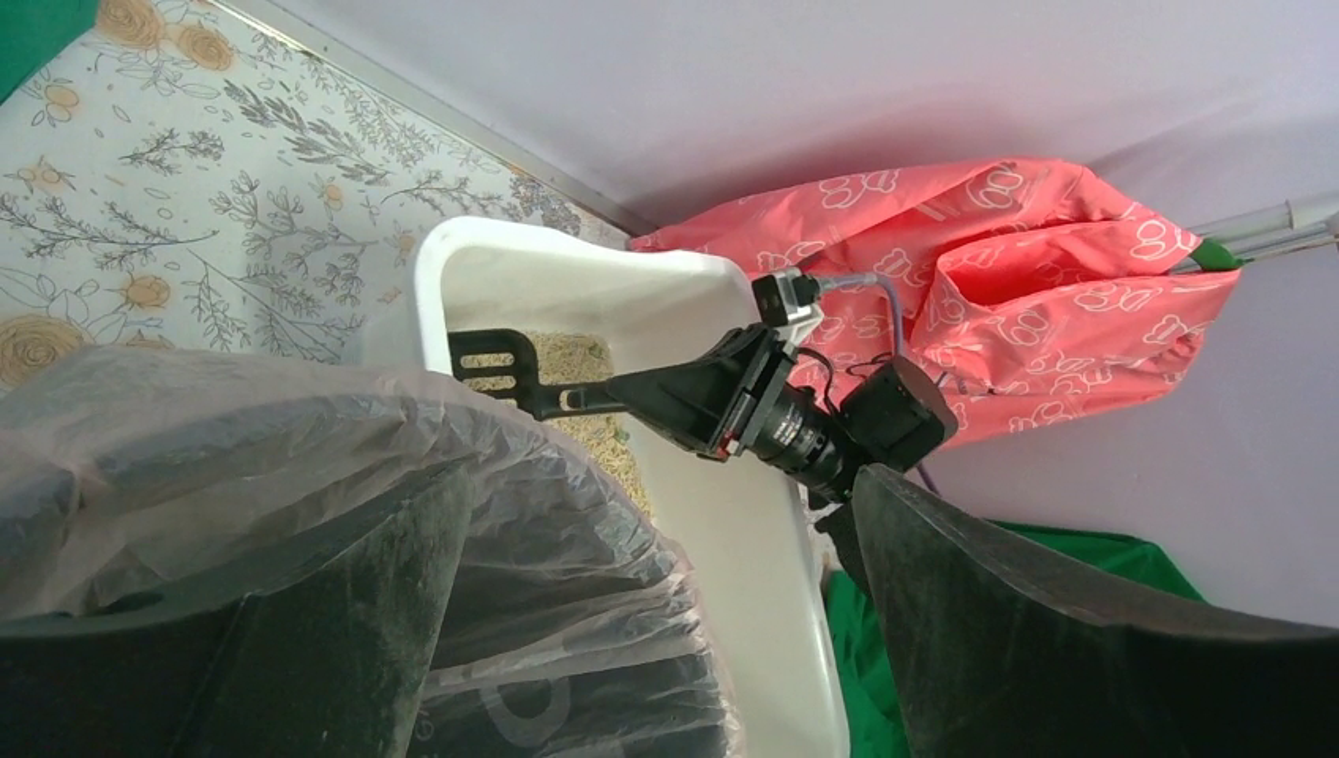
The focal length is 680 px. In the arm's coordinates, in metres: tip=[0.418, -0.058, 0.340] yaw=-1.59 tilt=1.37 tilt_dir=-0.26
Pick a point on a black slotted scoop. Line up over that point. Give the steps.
Black slotted scoop: pixel (495, 362)
Spot straight below the gripper: (182, 578)
Gap right in the image: about 0.124 m
Gap up in the image: about 0.143 m
Image right, in the arm's axes = (cos(yaw), sin(yaw)) = (cos(-1.59), sin(-1.59)) = (-0.019, -1.000)
Image up, in the arm's axes = (-sin(yaw), cos(yaw)) = (1.000, -0.019)
Move = gap right * image right + gap up * image up = 0.124 * (-0.019, -1.000) + 0.143 * (1.000, -0.019) = (0.141, -0.127) m
Goal = tip + move = (0.418, -0.058) + (0.141, -0.127) = (0.559, -0.185) m
Distance to move = sqrt(0.141^2 + (-0.127)^2) = 0.190 m
Lined up before the move (within 0.02 m)? 0.190 >= 0.02, so no
